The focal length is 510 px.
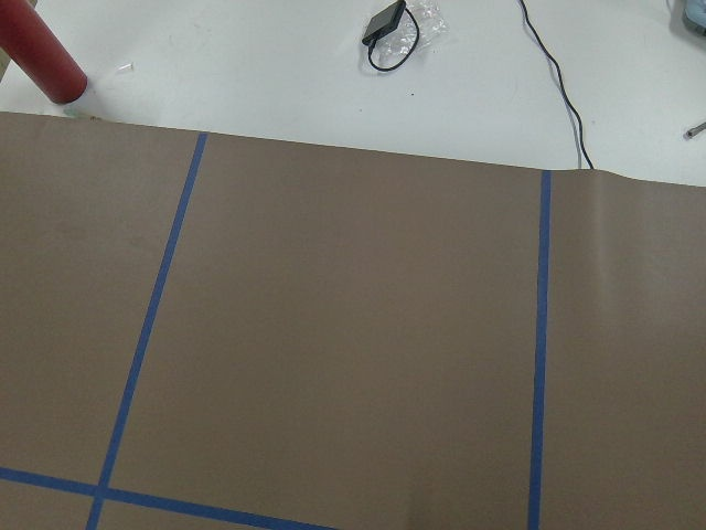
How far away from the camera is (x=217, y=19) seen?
31.64 inches

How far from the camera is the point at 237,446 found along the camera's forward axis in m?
0.495

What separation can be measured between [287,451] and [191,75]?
570 mm

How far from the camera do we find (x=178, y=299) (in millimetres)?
547

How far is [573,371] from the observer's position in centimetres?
50.3

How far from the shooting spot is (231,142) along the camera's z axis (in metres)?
0.607

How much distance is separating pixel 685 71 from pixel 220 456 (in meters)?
0.802

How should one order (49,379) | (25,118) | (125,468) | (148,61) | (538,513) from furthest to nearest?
(148,61) → (25,118) → (49,379) → (125,468) → (538,513)

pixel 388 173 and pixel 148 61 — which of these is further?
pixel 148 61

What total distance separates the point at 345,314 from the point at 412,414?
120 millimetres

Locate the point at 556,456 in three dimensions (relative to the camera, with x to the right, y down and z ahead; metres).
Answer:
(0.189, 0.176, 0.478)

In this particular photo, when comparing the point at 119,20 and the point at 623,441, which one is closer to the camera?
the point at 623,441

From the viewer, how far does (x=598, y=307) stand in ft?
1.713

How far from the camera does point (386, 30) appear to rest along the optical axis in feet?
2.482

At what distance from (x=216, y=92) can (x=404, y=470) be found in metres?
0.584

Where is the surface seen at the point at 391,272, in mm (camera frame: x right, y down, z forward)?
(40, 4, 545)

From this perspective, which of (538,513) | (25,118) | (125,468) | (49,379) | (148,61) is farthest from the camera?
(148,61)

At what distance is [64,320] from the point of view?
0.545 metres

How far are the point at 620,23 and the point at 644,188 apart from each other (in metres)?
0.357

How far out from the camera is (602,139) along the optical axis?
70.4 centimetres

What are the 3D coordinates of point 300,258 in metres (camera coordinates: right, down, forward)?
(-0.057, -0.010, 0.555)

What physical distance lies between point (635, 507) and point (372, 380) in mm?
263

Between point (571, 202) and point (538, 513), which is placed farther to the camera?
point (571, 202)
